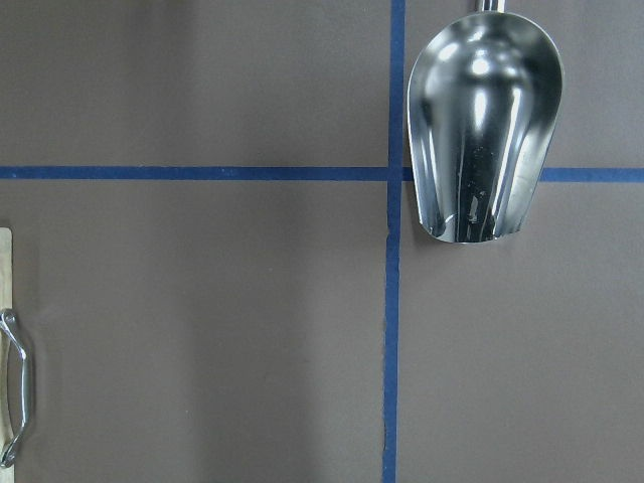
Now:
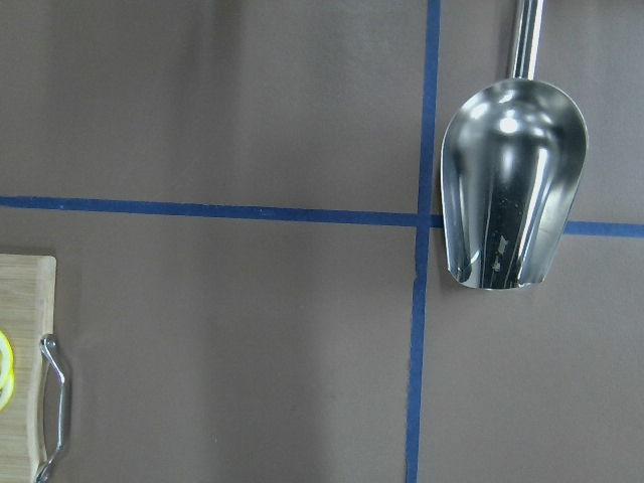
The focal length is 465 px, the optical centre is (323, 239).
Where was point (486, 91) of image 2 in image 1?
[453, 27]
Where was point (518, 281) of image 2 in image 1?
[494, 233]
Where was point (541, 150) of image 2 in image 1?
[515, 91]
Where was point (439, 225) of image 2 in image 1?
[410, 178]
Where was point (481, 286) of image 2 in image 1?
[456, 240]
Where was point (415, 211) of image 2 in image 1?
[385, 164]
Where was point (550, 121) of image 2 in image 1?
[523, 57]
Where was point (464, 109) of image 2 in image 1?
[431, 49]
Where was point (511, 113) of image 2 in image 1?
[482, 53]
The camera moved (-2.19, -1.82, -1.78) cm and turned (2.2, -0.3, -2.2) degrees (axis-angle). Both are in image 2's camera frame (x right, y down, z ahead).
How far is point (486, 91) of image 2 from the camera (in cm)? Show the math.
Same point in image 1: (453, 27)
Lens distortion: small
Corrected for the turn = (453, 27) rotated by (-2.2, 0.3, 2.2) degrees = (461, 53)
Disparity in y = 53 - 91 = -38 px
Pixels from centre = 53 - 239 = -186 px
Depth = (focal length * move down - pixels from centre * move ahead) / disparity = (465 * (-1.82) - (-186) * (-1.78)) / (-38) = (-846.3 - 331.08) / (-38) = -1177.38 / (-38) = 31.0 cm
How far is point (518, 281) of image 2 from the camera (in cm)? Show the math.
Same point in image 1: (494, 233)
Lens distortion: small
Corrected for the turn = (494, 233) rotated by (-2.2, 0.3, 2.2) degrees = (497, 257)
Disparity in y = 257 - 281 = -24 px
Pixels from centre = 257 - 239 = 18 px
Depth = (focal length * move down - pixels from centre * move ahead) / disparity = (465 * (-1.82) - 18 * (-1.78)) / (-24) = (-846.3 - (-32.04)) / (-24) = -814.26 / (-24) = 33.9 cm
